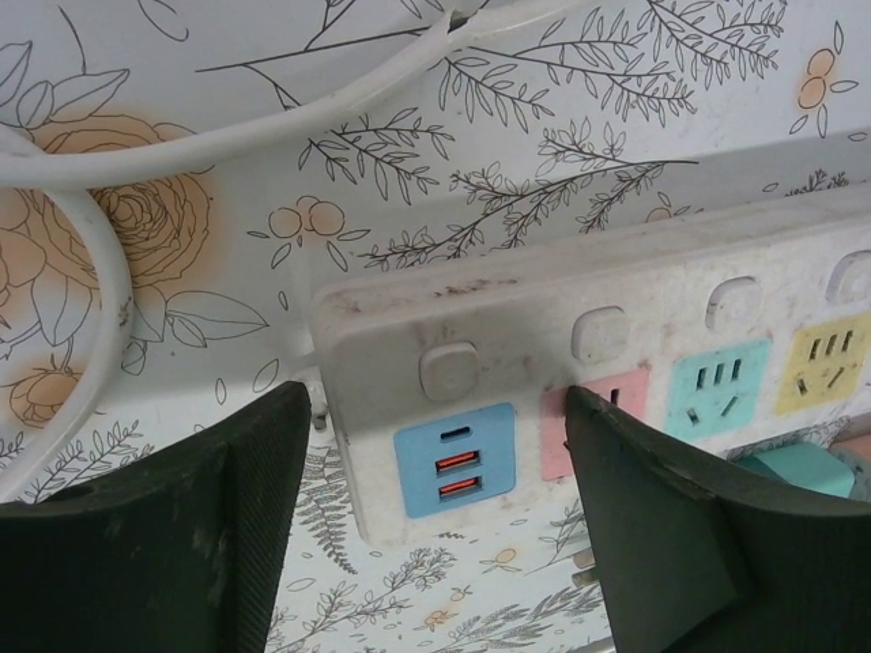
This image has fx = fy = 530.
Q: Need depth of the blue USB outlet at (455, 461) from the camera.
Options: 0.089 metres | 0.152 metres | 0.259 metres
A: 0.152 metres
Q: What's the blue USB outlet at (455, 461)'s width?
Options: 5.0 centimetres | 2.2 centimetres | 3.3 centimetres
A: 3.3 centimetres
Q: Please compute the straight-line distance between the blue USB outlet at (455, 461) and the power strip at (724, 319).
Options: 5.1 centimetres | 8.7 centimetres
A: 8.7 centimetres
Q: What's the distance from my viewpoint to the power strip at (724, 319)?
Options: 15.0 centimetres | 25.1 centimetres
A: 15.0 centimetres
